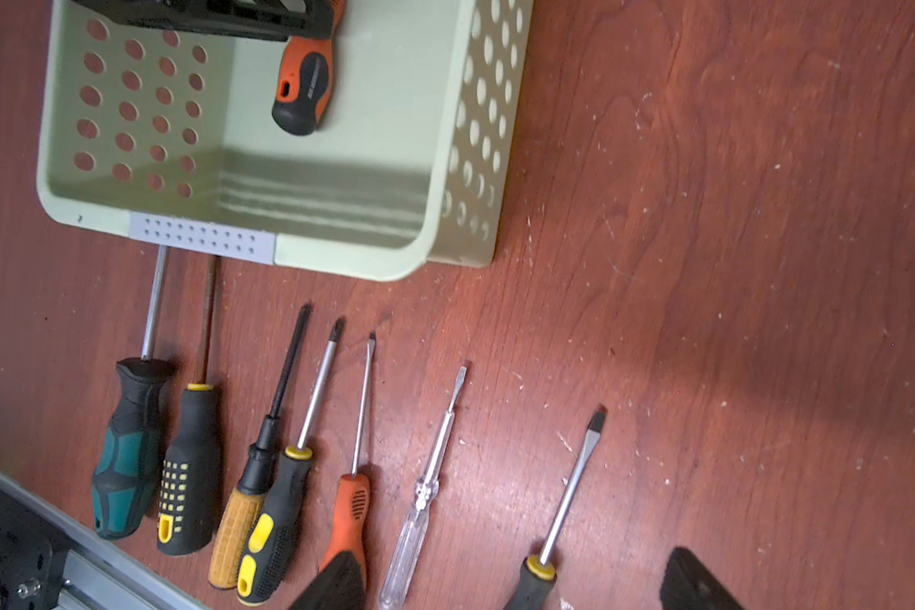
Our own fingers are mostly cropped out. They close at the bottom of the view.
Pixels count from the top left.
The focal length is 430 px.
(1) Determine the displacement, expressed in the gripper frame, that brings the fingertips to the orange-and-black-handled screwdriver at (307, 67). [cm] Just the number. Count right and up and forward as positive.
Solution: -11.6, +10.3, +20.0
